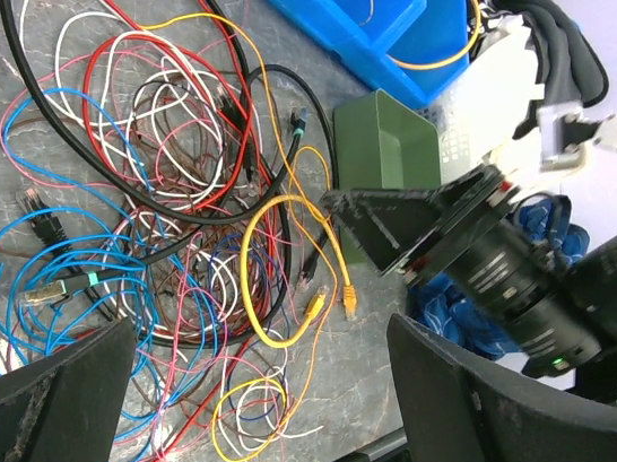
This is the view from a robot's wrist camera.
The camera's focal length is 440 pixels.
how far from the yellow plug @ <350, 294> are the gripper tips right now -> 372 mm
